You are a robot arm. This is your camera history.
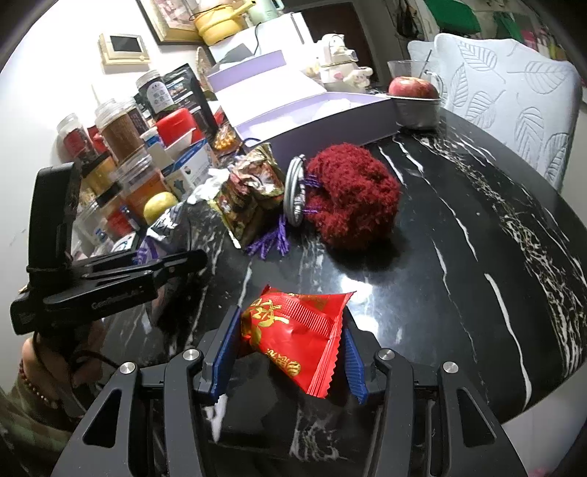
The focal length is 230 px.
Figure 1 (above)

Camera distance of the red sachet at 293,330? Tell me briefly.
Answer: I'd say 0.093 metres.
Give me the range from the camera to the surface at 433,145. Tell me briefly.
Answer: Its depth is about 0.231 metres.
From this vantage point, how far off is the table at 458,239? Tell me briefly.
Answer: About 0.133 metres from the camera.
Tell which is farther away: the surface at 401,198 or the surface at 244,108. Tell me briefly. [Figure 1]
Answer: That's the surface at 244,108.
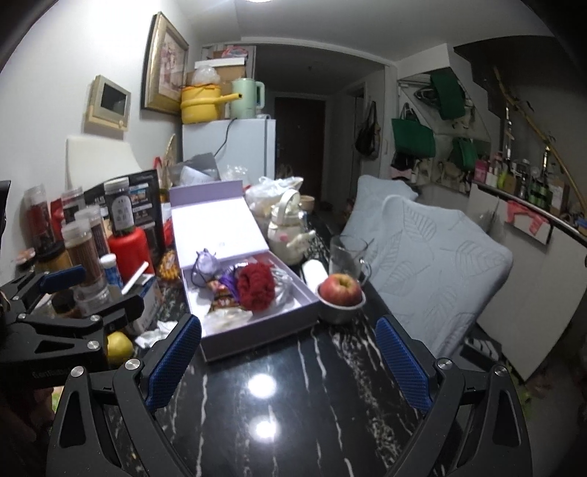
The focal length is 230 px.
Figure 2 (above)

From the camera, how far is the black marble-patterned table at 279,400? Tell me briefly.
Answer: Depth: 0.268 metres.
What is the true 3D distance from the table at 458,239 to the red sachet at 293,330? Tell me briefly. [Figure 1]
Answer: Approximately 0.137 metres.
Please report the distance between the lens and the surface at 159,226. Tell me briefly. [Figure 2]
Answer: Approximately 0.522 metres.
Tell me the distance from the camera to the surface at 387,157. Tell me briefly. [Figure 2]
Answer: Approximately 1.821 metres.
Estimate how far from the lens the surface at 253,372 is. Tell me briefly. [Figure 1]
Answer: 0.123 metres, roughly.
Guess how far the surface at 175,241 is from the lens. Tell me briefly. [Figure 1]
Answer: About 0.166 metres.
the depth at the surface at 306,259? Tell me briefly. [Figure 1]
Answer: It's about 0.174 metres away.
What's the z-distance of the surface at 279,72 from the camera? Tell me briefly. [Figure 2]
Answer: About 2.194 metres.
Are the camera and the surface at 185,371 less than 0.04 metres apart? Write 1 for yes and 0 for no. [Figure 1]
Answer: 0
